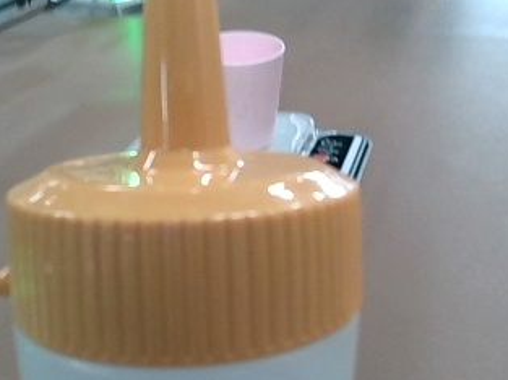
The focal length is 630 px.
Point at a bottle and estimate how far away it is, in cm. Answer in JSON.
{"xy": [180, 281], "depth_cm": 7.1}
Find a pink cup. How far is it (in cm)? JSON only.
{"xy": [252, 54], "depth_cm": 51.7}
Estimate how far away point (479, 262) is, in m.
0.454
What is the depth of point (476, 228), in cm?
48.9
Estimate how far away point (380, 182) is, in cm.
55.0
